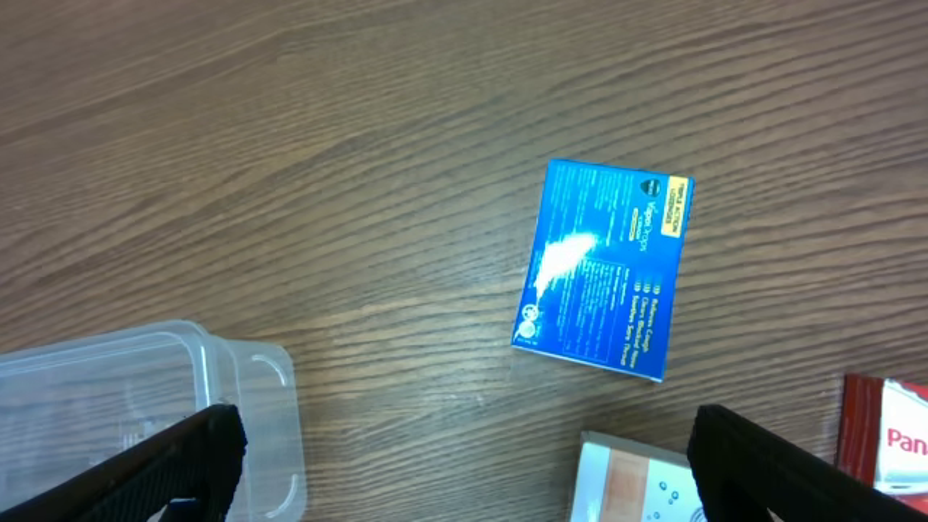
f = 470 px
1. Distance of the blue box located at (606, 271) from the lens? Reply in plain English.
The blue box located at (606, 271) sits 26.2 cm from the camera.
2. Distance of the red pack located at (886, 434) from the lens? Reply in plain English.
The red pack located at (886, 434) sits 22.3 cm from the camera.
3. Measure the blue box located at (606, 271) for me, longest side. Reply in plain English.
The longest visible dimension of the blue box located at (606, 271) is 11.2 cm.
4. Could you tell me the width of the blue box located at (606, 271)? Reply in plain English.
The blue box located at (606, 271) is roughly 7.9 cm across.
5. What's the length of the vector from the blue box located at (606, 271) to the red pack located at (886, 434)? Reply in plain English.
The estimated distance from the red pack located at (886, 434) to the blue box located at (606, 271) is 14.9 cm.
